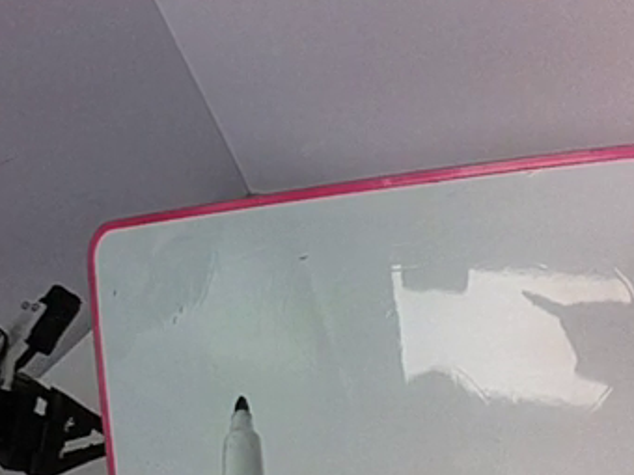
1. What's the z-distance of the point at (62, 438) from the camera?
A) 74.5 centimetres
B) 43.0 centimetres
B
2. How far is the point at (219, 122) away from the point at (338, 278)?
A) 565.8 centimetres
B) 145.4 centimetres
C) 286.9 centimetres
D) 73.7 centimetres
D
3. What is the distance between the camera and the point at (55, 21)?
A) 43.5 centimetres
B) 79.2 centimetres
B
4. How far off is the point at (79, 19) from the point at (82, 174)?
A) 4.9 centimetres
B) 8.1 centimetres
C) 22.1 centimetres
D) 13.3 centimetres
C
5. From the camera, how far is the point at (219, 122)?
A) 407.3 centimetres
B) 100.5 centimetres
C) 819.9 centimetres
D) 202.3 centimetres
B
6. How far is the point at (62, 438) to the point at (103, 62)?
A) 282.0 centimetres
B) 129.5 centimetres
C) 59.5 centimetres
C
7. in the picture how much farther away the point at (82, 174) is than the point at (338, 278)
A) 52.6 centimetres
B) 31.8 centimetres
C) 19.3 centimetres
A
